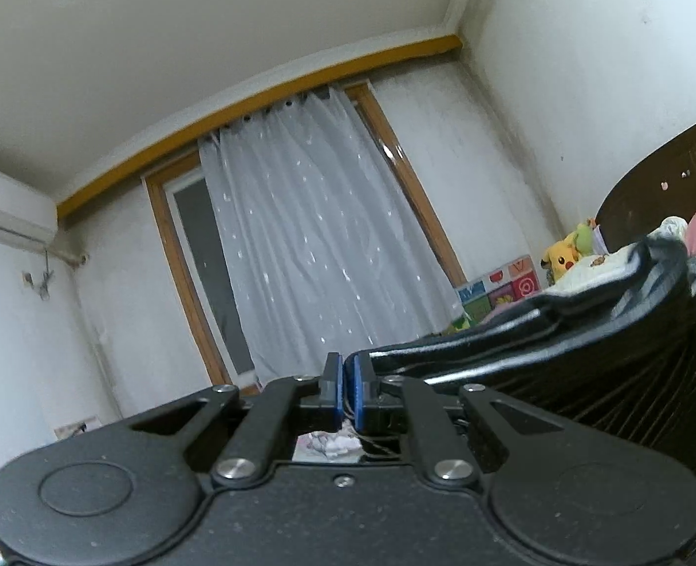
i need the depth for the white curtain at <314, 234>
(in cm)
about 195.9 cm
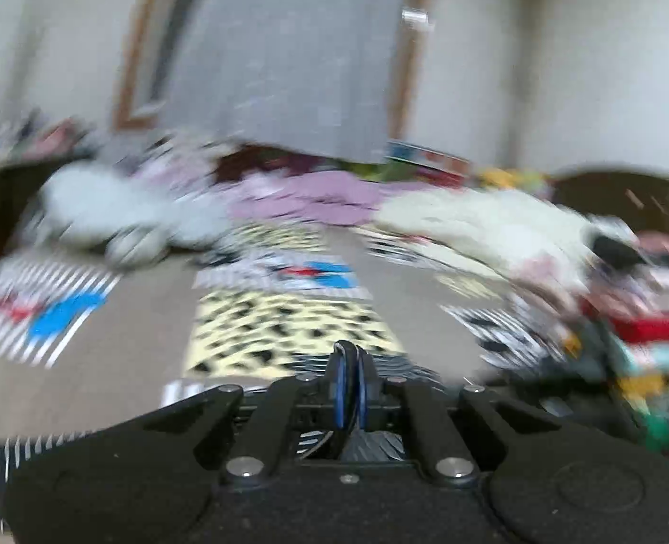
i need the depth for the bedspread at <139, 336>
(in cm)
about 43.4 cm
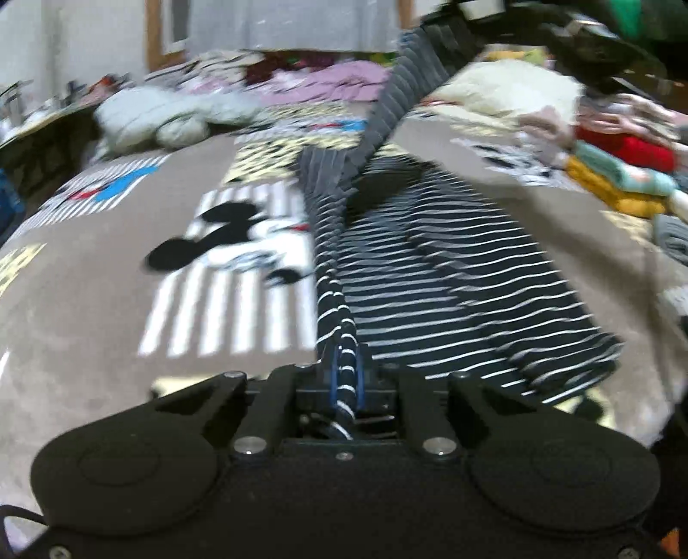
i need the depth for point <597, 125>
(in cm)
about 40.7 cm
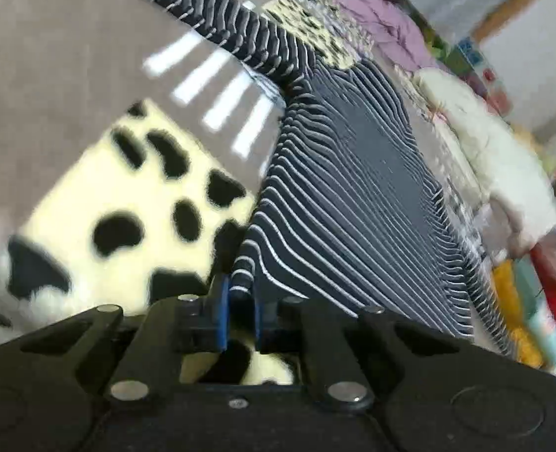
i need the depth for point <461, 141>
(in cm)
about 110.6 cm
